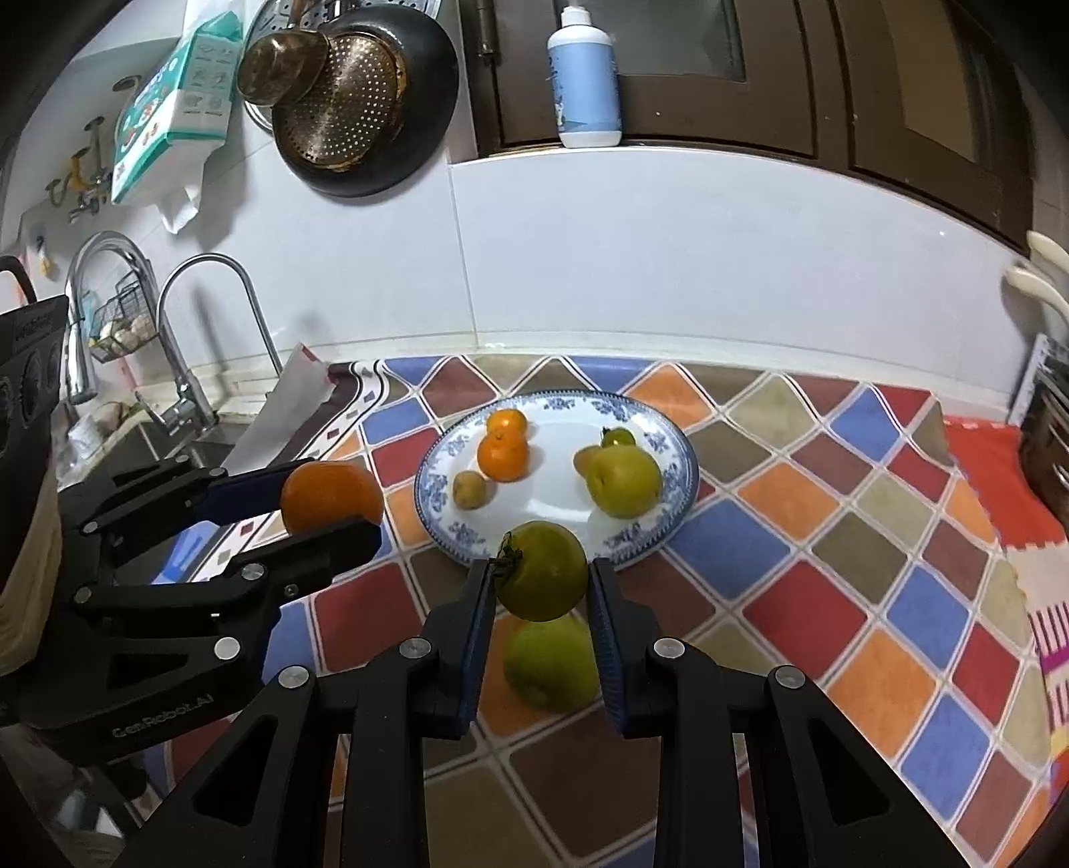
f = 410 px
> In terms of real-world dimensions, which object is larger, the big yellow-green fruit at (621, 474) or the green fruit at (540, 565)?
The big yellow-green fruit
> In the frame, is the large orange at (321, 493) to the right or to the left of the blue-and-white plate at (566, 420)?
Left
> Pretend the robot grabs the large orange at (321, 493) and brings it to the big yellow-green fruit at (621, 474). Does the gripper carry it left or right in the frame?
Right
> When the blue-and-white plate at (566, 420) is moved to the green fruit at (540, 565), is the motion up or down in the image?
Down
